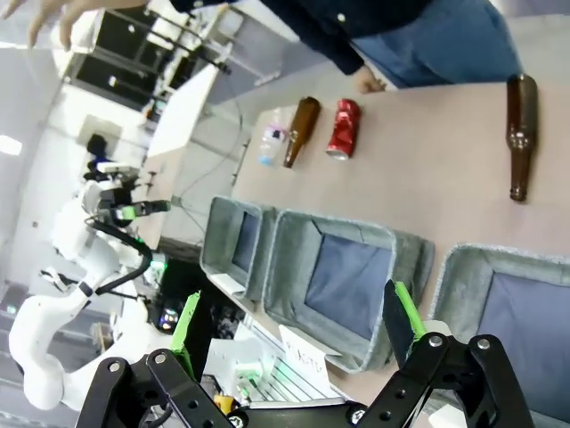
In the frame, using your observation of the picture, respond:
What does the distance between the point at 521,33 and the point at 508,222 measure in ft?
4.36

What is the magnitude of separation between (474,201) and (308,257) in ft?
1.10

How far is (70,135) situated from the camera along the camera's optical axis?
147.61 inches

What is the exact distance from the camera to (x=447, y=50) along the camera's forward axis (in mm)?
524

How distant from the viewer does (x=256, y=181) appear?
960 mm

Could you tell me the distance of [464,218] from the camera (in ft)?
1.45

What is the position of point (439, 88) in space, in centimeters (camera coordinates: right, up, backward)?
(28.0, 24.5, -52.7)

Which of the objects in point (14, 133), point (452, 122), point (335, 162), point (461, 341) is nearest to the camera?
point (461, 341)

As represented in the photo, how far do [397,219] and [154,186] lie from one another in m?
1.65

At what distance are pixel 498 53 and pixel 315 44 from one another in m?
0.41

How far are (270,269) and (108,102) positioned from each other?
179.24 inches

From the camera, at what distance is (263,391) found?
733mm

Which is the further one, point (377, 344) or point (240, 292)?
point (240, 292)

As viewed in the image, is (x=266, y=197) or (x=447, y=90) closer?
(x=447, y=90)

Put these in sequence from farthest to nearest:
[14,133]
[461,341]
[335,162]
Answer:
[14,133] > [335,162] > [461,341]

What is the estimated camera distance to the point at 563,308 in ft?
0.93

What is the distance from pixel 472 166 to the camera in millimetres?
448

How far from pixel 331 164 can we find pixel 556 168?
0.47 meters

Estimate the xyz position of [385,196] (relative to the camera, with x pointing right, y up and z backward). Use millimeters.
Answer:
(175, 42, -572)

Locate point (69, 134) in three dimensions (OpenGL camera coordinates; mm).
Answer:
(-3111, 1212, -3742)

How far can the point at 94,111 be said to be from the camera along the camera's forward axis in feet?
12.68

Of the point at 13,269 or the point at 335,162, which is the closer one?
the point at 335,162

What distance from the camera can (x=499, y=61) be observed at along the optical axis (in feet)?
1.77
